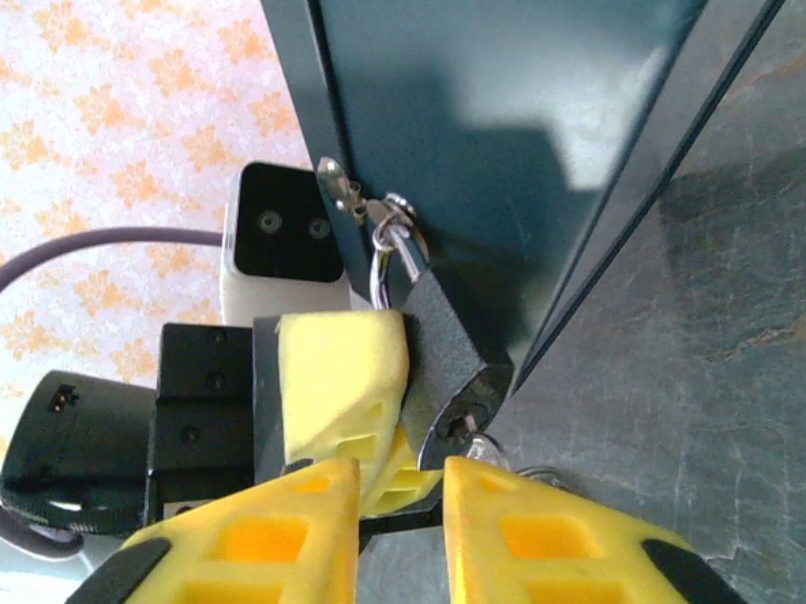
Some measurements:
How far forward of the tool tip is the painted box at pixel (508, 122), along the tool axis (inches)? 0.8 inches
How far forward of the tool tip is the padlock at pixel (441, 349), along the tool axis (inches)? 0.7 inches
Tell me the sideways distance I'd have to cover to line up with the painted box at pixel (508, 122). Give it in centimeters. right 1.7 centimeters
